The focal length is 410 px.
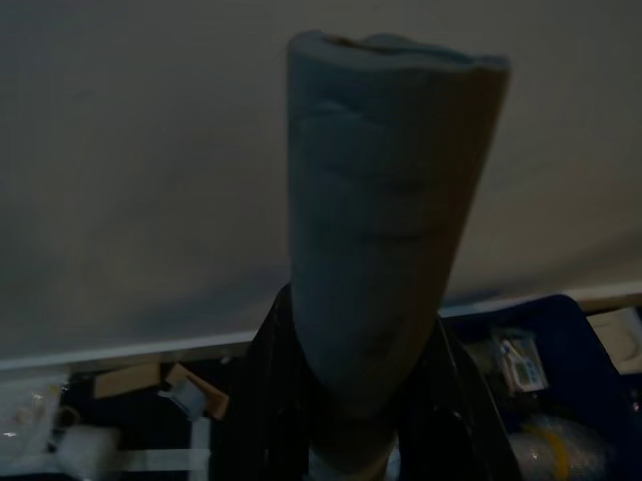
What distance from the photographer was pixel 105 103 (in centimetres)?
25.9

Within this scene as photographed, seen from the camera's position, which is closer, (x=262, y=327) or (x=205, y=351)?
(x=262, y=327)

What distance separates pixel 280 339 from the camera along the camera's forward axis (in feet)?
0.221

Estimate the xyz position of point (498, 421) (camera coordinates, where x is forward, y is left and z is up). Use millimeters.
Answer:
(61, -26, -27)

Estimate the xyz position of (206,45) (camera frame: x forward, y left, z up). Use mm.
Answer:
(226, 66, 109)

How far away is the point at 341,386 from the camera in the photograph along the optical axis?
6.5 centimetres

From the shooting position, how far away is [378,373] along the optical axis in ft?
0.210

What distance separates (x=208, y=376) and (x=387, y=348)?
73.1 centimetres

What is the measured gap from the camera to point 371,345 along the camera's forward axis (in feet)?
0.198

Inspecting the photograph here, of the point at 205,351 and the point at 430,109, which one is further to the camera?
the point at 205,351

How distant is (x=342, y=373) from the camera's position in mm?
64

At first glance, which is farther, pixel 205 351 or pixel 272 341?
pixel 205 351

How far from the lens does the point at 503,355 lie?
57.9 cm

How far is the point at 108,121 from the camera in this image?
0.889ft

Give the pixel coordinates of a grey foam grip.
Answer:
(386,219)

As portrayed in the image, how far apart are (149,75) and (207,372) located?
23.49 inches

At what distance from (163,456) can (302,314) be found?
0.763m
